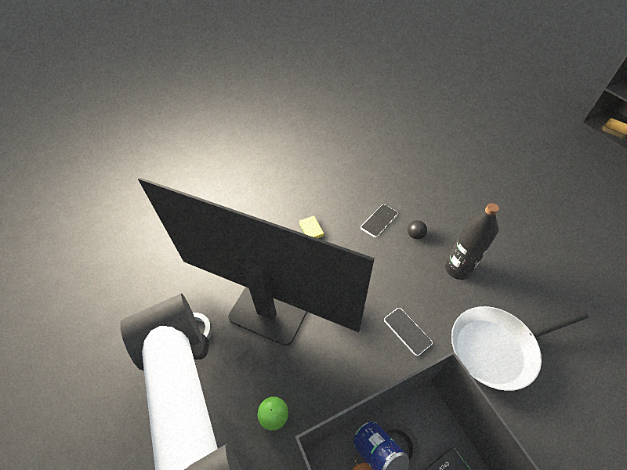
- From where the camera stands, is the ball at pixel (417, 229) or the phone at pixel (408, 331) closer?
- the phone
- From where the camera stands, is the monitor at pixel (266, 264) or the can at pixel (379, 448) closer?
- the can
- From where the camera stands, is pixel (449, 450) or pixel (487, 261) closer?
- pixel (449, 450)
